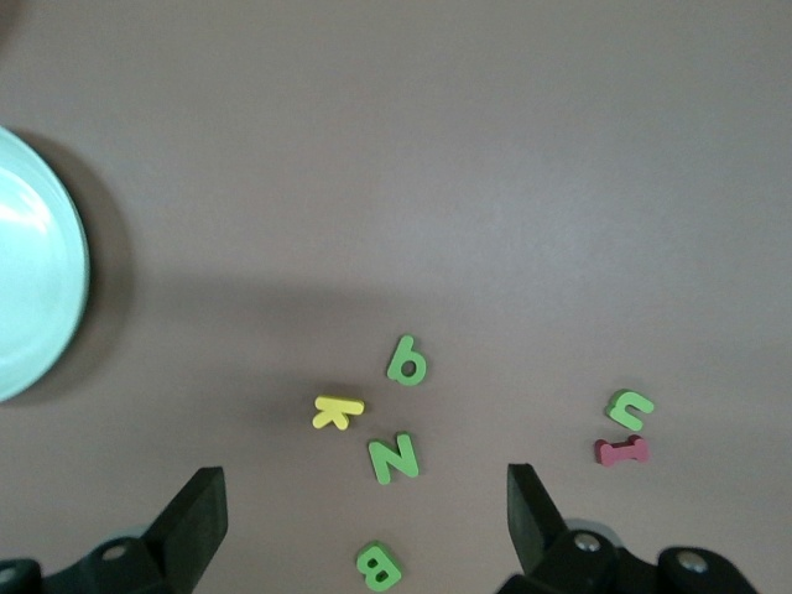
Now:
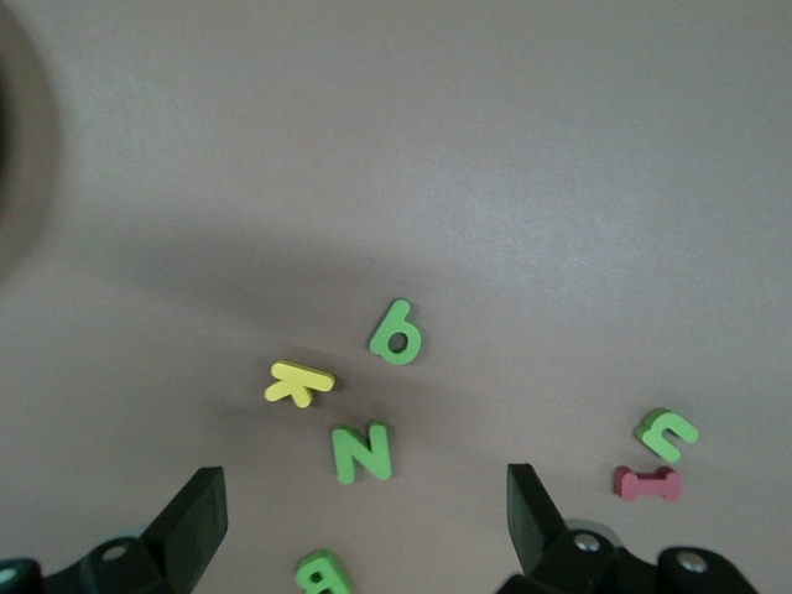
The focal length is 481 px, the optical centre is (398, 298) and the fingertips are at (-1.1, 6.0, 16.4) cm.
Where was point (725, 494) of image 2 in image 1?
[684, 450]
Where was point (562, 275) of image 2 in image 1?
[529, 296]
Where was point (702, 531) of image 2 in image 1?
[671, 483]
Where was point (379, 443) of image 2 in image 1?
[406, 449]
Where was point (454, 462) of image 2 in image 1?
[467, 456]
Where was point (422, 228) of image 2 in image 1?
[415, 276]
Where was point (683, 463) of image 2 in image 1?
[646, 430]
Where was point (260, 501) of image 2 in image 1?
[319, 507]
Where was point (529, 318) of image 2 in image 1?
[507, 334]
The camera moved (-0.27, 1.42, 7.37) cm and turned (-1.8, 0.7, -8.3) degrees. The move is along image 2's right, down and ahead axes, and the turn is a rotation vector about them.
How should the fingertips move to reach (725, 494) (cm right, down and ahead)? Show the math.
In image 1: (684, 450)
Lens distortion: small
Without the rotation = (684, 450) rotated by (1.8, -0.7, 8.3) degrees = (650, 471)
Parallax in x = 650 - 725 = -75 px
Pixels from centre = 650 - 398 = 252 px
Depth = (focal length * move right - pixels from centre * move ahead) / parallax = (481 * (-0.27) - 252 * 7.37) / (-75) = (-129.87 - 1857.24) / (-75) = -1987.11 / (-75) = 26.5 cm
Right of the camera: about 18.3 cm
Down from the camera: about 10.9 cm
Offset = (right, down, depth) - fingertips = (18.3, 10.9, 26.5) - (-1.1, 6.0, 16.4) = (19.4, 4.9, 10.1) cm
Would the fingertips close on that exact spot? no
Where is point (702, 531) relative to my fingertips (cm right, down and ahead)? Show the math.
In image 1: (671, 483)
Lens distortion: small
Without the rotation = (671, 483) rotated by (1.8, -0.7, 8.3) degrees = (632, 501)
Parallax in x = 632 - 702 = -70 px
Pixels from centre = 632 - 398 = 234 px
Depth = (focal length * move right - pixels from centre * move ahead) / parallax = (481 * (-0.27) - 234 * 7.37) / (-70) = (-129.87 - 1724.58) / (-70) = -1854.45 / (-70) = 26.5 cm
Right of the camera: about 17.0 cm
Down from the camera: about 13.0 cm
Offset = (right, down, depth) - fingertips = (17.0, 13.0, 26.5) - (-1.1, 6.0, 16.4) = (18.1, 7.0, 10.1) cm
Would the fingertips close on that exact spot? no
